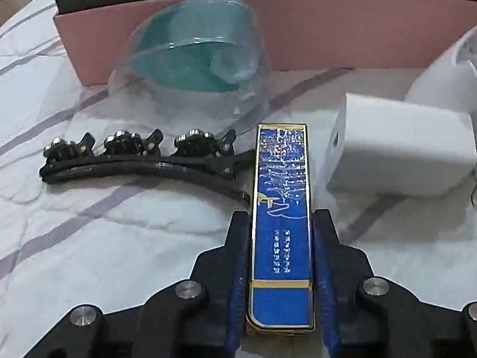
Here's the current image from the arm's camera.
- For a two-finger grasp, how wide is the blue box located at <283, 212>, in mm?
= 19
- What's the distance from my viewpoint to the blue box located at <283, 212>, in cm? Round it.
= 11
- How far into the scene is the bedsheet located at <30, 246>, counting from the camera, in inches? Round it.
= 4
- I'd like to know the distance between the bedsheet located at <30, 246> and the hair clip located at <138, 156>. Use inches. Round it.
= 2
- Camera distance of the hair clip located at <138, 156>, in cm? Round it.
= 13
